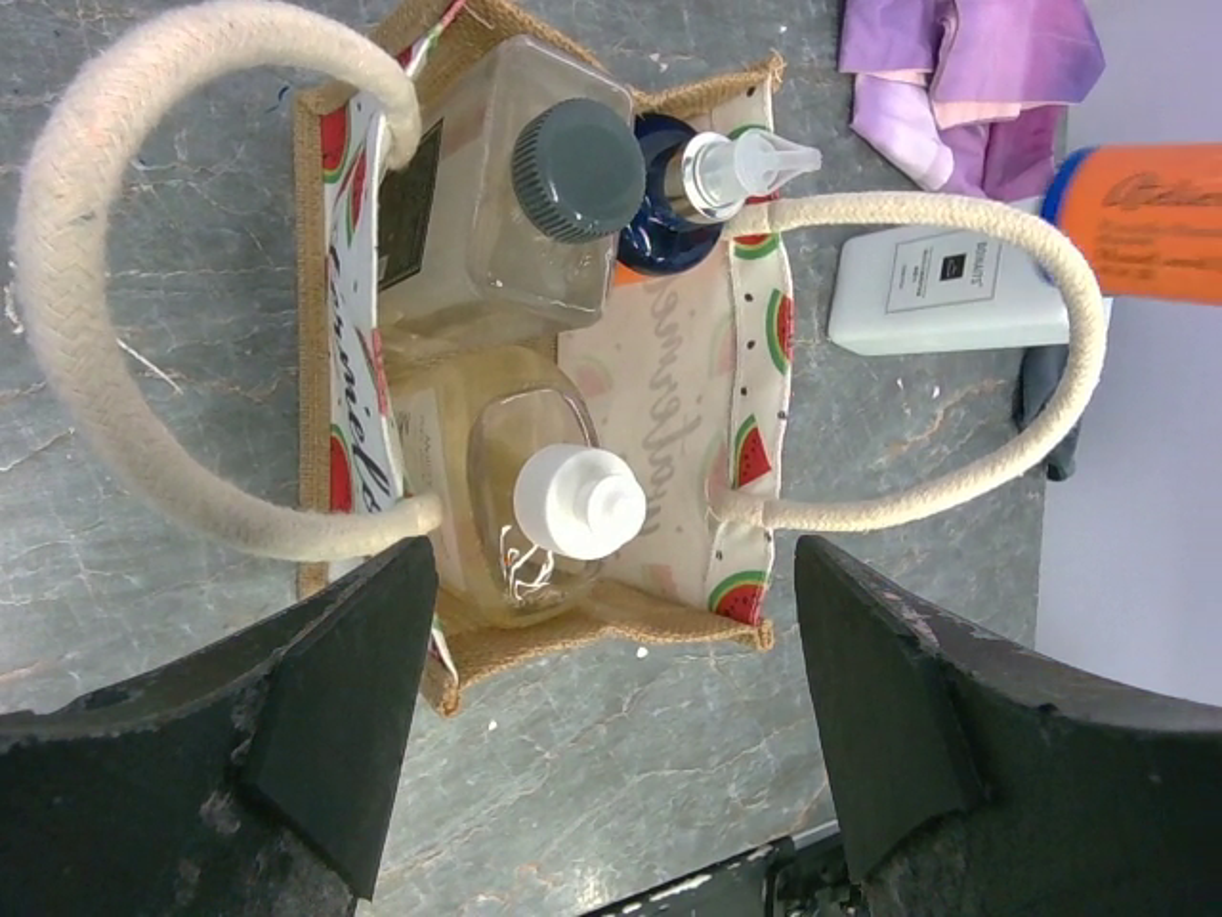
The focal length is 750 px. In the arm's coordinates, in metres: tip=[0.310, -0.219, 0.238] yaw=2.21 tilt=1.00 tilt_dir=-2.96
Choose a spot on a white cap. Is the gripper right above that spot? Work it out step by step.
White cap: pixel (579, 497)
Spot straight below the gripper: (449, 517)
Offset right in the image ~ 0.018 m
Offset up in the image ~ 0.008 m
Image right, in the arm's axes = (cos(yaw), sin(yaw)) = (cos(2.21), sin(2.21)) = (-0.597, 0.803)
Image up, in the arm's axes = (-sin(yaw), cos(yaw)) = (-0.803, -0.597)
Move = offset right * image right + offset up * image up = 0.018 * (-0.597, 0.803) + 0.008 * (-0.803, -0.597) = (-0.017, 0.010) m
New position = tip + move = (0.310, -0.219) + (-0.017, 0.010) = (0.293, -0.209) m
Length of the move = sqrt((-0.017)**2 + 0.010**2) = 0.01972 m
Lined up (within 0.02 m)? 0.01972 < 0.02, so yes
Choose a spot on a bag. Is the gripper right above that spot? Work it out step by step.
Bag: pixel (121, 94)
Spot straight below the gripper: (449, 517)
Offset right in the image ~ -0.080 m
Offset up in the image ~ 0.073 m
Image right, in the arm's axes = (cos(yaw), sin(yaw)) = (cos(2.21), sin(2.21)) = (-0.597, 0.803)
Image up, in the arm's axes = (-sin(yaw), cos(yaw)) = (-0.803, -0.597)
Move = offset right * image right + offset up * image up = -0.080 * (-0.597, 0.803) + 0.073 * (-0.803, -0.597) = (-0.011, -0.108) m
New position = tip + move = (0.310, -0.219) + (-0.011, -0.108) = (0.299, -0.327) m
Length of the move = sqrt((-0.011)**2 + (-0.108)**2) = 0.109 m
Lined up (within 0.02 m)? 0.109 >= 0.02, so no
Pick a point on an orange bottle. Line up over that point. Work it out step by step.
Orange bottle: pixel (1138, 209)
Spot straight below the gripper: (449, 517)
Offset right in the image ~ 0.273 m
Offset up in the image ~ 0.117 m
Image right, in the arm's axes = (cos(yaw), sin(yaw)) = (cos(2.21), sin(2.21)) = (-0.597, 0.803)
Image up, in the arm's axes = (-sin(yaw), cos(yaw)) = (-0.803, -0.597)
Move = offset right * image right + offset up * image up = 0.273 * (-0.597, 0.803) + 0.117 * (-0.803, -0.597) = (-0.257, 0.149) m
New position = tip + move = (0.310, -0.219) + (-0.257, 0.149) = (0.053, -0.070) m
Length of the move = sqrt((-0.257)**2 + 0.149**2) = 0.297 m
Lined up before moving (within 0.02 m)? 0.297 >= 0.02, so no
